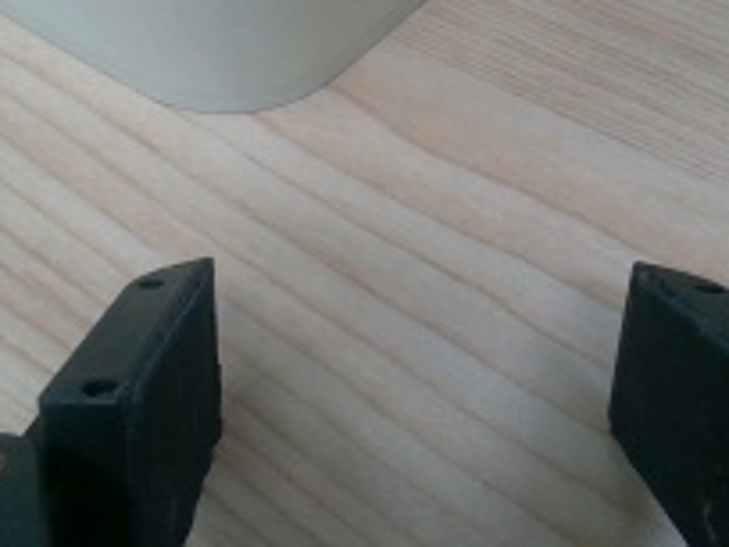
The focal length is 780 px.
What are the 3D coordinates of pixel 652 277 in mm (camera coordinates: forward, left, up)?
(90, -33, 0)

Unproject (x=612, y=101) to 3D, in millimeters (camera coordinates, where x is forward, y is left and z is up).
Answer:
(139, -44, 30)

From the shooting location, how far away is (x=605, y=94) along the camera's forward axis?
0.460 feet

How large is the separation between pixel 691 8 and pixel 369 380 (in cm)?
10.0

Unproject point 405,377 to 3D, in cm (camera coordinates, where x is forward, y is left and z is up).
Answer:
(11.1, -0.6, -1.5)

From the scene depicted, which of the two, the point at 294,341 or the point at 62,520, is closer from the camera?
the point at 62,520

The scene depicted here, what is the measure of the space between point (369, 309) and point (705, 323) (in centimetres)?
5.0

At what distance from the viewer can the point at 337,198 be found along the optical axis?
0.127 metres

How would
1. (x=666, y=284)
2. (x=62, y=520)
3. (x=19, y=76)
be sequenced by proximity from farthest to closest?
(x=19, y=76)
(x=666, y=284)
(x=62, y=520)

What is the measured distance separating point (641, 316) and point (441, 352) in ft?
0.105

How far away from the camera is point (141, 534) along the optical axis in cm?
6.6

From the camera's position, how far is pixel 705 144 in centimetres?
13.5

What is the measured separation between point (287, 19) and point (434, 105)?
31 mm

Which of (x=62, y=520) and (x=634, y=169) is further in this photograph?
(x=634, y=169)

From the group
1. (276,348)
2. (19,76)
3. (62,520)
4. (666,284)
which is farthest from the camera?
(19,76)

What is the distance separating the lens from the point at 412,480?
10.3 cm

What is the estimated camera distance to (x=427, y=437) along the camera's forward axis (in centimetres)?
10.6

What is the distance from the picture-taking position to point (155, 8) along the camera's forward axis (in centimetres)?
11.8

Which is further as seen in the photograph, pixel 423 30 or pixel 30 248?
pixel 423 30

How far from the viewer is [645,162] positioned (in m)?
0.132

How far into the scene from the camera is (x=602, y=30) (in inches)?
5.86

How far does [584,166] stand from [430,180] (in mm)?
26

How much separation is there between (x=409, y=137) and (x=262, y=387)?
51 mm
